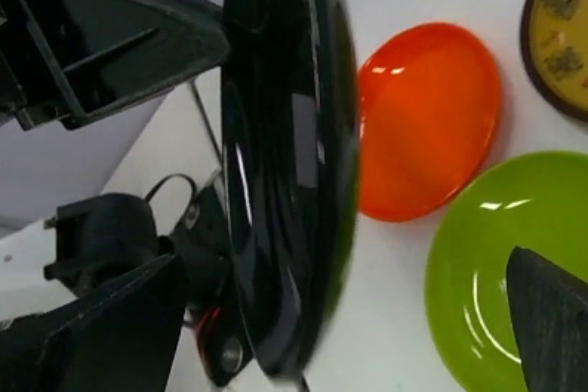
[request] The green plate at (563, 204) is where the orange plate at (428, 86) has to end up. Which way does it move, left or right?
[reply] Right
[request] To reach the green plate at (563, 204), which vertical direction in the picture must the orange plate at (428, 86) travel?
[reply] Down
